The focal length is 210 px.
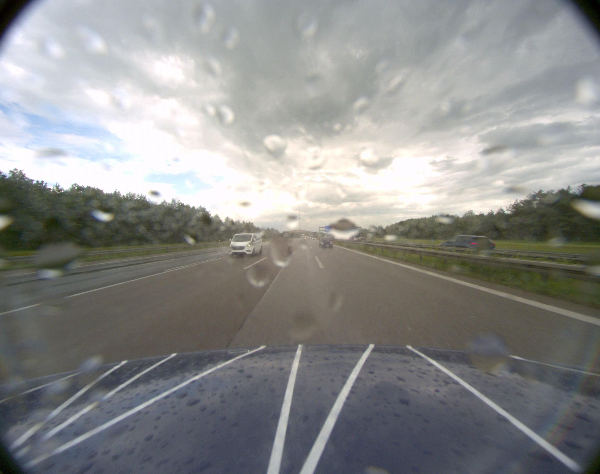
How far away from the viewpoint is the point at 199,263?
1456cm

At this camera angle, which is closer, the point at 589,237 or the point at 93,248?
the point at 93,248

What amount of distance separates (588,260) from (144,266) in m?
21.0

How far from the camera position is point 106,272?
1107 cm

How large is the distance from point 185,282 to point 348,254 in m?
12.9

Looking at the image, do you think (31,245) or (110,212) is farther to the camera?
(110,212)

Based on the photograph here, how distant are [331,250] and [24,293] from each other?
65.2 feet

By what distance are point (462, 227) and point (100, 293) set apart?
296 ft

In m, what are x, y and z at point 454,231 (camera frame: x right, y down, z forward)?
(56.06, -2.72, 77.10)

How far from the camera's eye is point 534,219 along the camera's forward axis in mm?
45476

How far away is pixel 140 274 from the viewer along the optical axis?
1037cm

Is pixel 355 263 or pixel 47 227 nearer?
pixel 355 263

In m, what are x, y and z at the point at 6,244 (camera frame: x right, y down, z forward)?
(-27.16, 0.45, 19.43)

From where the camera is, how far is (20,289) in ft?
25.0

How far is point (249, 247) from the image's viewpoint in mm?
16915

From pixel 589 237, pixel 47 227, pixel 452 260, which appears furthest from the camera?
pixel 589 237

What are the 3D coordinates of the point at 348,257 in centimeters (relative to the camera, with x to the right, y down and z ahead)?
(349, 132, 1541)

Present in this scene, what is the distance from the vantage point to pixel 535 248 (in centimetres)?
1192

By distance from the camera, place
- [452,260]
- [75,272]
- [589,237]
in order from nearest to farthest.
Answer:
[452,260] < [75,272] < [589,237]

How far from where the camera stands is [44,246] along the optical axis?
21766mm

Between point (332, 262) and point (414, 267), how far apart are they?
14.4 feet

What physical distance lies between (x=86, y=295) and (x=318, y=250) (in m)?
18.3

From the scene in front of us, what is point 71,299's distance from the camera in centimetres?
614
